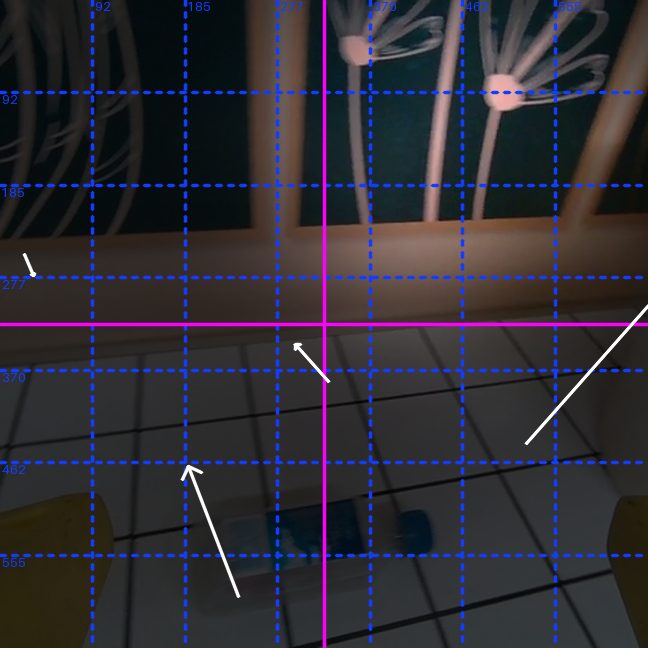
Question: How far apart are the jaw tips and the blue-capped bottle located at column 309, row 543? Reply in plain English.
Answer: Something like 26.8 cm.

